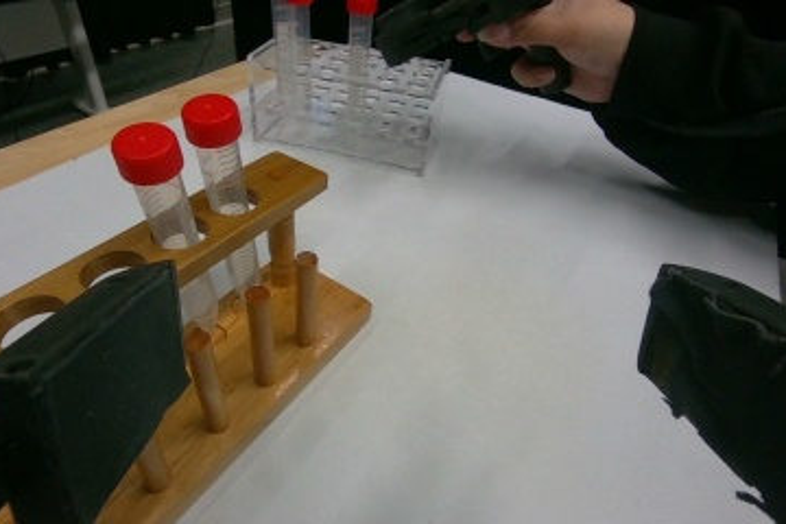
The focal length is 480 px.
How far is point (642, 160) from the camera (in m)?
0.376
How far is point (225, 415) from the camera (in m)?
0.200
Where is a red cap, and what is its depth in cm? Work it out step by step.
Location: (147, 147)
Edge pixels: (118, 163), (178, 143)
Size in pixels = sqrt((178 - 118)**2 + (163 - 143)**2) = 63 px
Real size ~ 1.9 cm
Distance from the camera = focal length * real size / size in pixels = 480 * 1.9 / 63 = 14.5 cm
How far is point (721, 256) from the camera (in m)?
0.346
